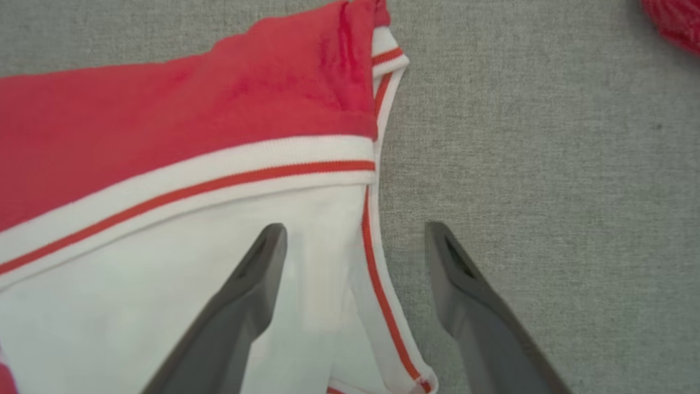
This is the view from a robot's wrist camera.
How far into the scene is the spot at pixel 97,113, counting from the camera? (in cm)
13.6cm

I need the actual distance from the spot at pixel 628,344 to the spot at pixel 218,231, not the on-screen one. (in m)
0.174m

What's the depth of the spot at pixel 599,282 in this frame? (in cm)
14.5cm

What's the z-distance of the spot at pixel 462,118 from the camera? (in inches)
5.8in

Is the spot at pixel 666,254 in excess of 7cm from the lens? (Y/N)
Y

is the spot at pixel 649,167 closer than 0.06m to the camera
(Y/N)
N

